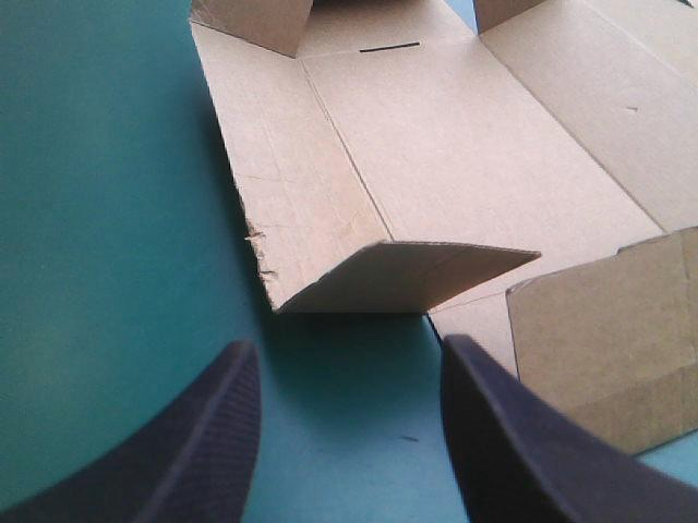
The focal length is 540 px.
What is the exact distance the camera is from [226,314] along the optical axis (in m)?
0.306

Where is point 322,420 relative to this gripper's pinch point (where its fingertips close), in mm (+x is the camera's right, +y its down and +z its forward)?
(-13, 61, 148)

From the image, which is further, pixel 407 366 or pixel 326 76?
pixel 326 76

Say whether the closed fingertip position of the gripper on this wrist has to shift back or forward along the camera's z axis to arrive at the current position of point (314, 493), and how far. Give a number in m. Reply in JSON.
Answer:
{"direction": "forward", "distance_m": 0.126}

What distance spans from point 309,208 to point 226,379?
255 millimetres

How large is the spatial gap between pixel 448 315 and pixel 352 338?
0.058 meters

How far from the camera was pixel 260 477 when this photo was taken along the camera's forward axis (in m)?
0.249

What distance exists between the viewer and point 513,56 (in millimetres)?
490

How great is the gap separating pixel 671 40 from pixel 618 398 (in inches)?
13.88

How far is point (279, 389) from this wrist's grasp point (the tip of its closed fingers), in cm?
16.8

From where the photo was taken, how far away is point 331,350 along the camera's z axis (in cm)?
29.3

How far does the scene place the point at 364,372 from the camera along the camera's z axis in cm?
28.6

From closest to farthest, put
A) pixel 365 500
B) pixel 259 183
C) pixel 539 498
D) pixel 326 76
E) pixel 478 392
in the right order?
1. pixel 539 498
2. pixel 478 392
3. pixel 365 500
4. pixel 259 183
5. pixel 326 76

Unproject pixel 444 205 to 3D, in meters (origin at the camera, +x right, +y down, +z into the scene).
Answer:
(0.068, -0.020, 0.370)

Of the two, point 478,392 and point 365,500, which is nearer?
point 478,392

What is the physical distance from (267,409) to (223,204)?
148 millimetres

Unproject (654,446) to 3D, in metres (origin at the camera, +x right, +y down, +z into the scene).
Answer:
(0.150, 0.102, 0.263)

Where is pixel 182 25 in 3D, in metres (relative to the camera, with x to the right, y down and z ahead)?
(-0.152, -0.197, 0.511)

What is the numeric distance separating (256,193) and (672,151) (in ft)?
0.977

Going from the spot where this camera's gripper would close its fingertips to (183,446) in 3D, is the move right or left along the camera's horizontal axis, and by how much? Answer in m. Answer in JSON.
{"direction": "left", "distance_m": 0.024}

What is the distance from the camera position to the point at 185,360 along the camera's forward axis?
286 millimetres

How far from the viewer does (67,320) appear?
0.299 meters

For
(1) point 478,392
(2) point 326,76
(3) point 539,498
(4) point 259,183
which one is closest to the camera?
(3) point 539,498

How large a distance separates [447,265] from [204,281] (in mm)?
151

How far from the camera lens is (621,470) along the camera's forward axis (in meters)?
0.068

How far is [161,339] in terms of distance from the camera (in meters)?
0.294

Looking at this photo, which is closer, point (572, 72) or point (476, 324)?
point (476, 324)
